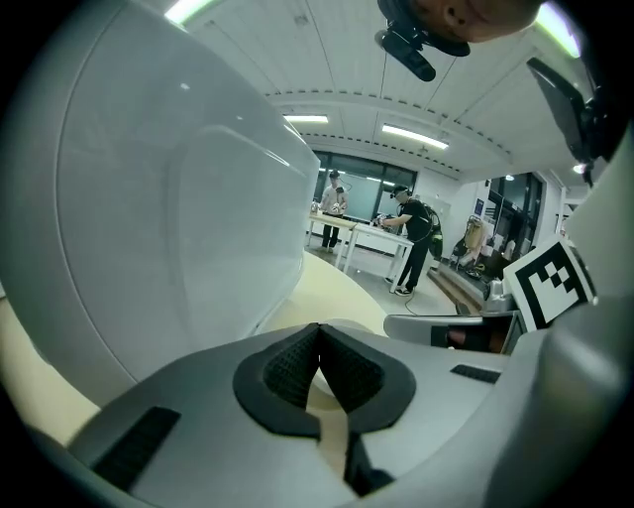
the spot at pixel <401, 139> range from camera: 270 cm
measured depth of the spot at pixel <205, 176>: 7 cm
distance from camera to the spot at pixel <449, 189>: 324 cm
3D dist the spot at pixel <347, 122> to the spot at pixel <329, 259>: 306 cm
the spot at pixel <377, 242> farther than the spot at pixel <329, 259> by: 142 cm
point-to-point distance the spot at pixel <401, 139>–the spot at pixel <205, 176>: 420 cm
camera-to-spot at pixel <324, 125> distance: 300 cm
the spot at pixel <347, 122> depth estimate: 268 cm
